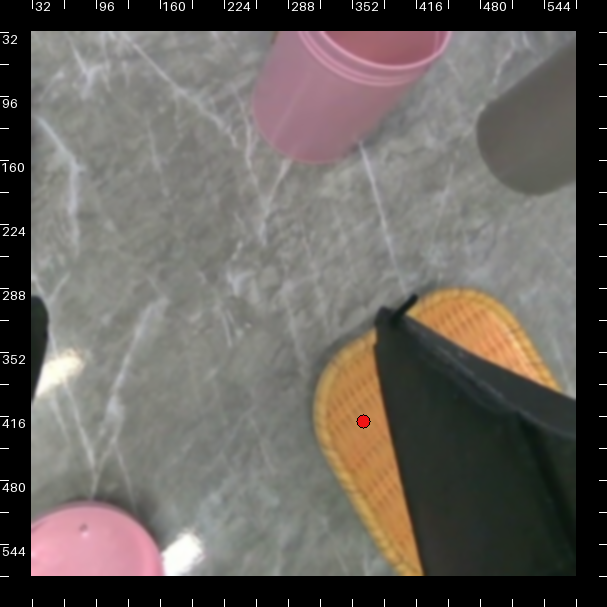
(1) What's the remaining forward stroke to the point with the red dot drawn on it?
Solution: 9.9 cm
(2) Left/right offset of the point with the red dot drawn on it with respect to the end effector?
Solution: 10.7 cm right
